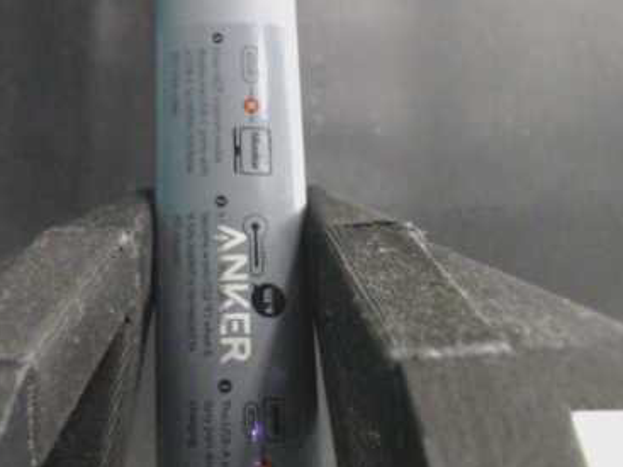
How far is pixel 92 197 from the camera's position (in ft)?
0.764

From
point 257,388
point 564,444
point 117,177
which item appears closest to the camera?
point 564,444

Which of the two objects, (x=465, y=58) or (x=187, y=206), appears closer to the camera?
(x=187, y=206)

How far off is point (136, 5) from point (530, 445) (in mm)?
184

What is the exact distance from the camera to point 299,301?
0.490 feet

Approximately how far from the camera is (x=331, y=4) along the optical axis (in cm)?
24.9

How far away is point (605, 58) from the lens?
258mm

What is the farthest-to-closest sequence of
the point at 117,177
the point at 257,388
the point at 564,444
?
the point at 117,177 → the point at 257,388 → the point at 564,444

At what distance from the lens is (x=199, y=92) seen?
15.0 centimetres

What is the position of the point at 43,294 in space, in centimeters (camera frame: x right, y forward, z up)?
(-2.6, 10.4, -0.6)

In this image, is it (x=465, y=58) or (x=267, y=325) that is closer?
(x=267, y=325)

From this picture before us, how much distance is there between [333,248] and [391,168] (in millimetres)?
126

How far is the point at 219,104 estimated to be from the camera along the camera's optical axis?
150mm

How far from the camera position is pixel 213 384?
14.3 cm

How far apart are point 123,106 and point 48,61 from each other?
1.9 cm

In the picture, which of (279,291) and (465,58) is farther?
(465,58)

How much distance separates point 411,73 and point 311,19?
0.026 metres

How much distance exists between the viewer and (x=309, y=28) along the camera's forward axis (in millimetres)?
248

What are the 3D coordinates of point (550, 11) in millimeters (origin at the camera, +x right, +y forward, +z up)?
(57, 257, 53)

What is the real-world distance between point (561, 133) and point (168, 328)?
0.137 metres

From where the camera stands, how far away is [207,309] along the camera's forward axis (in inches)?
5.70

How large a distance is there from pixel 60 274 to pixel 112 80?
133mm

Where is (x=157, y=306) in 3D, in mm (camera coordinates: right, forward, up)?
(-22, 152, -10)
